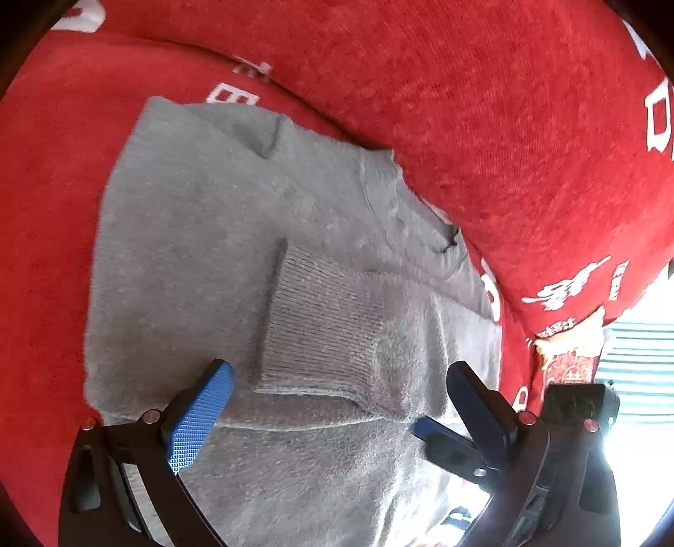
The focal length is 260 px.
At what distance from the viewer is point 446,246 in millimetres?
313

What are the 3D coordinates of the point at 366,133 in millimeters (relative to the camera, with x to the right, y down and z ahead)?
(30, -152, 235)

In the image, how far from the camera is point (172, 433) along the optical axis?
0.188 feet

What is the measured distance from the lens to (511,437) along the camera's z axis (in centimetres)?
5.7

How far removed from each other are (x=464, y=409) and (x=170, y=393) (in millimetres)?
140

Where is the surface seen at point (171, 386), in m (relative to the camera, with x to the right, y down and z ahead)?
(-0.087, 0.055, 0.108)

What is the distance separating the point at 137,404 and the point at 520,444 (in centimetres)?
16.5

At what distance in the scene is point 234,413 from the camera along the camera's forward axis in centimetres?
12.9

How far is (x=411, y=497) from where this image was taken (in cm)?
23.5

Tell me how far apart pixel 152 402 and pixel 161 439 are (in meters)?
0.063

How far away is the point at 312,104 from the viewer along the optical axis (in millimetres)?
210

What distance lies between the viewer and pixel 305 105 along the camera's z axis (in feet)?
0.697

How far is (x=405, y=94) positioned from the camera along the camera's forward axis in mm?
176

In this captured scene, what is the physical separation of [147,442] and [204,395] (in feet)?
0.109

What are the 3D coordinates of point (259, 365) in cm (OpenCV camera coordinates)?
(-4.6, 4.9, 14.3)

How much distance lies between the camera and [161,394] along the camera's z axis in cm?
10.3
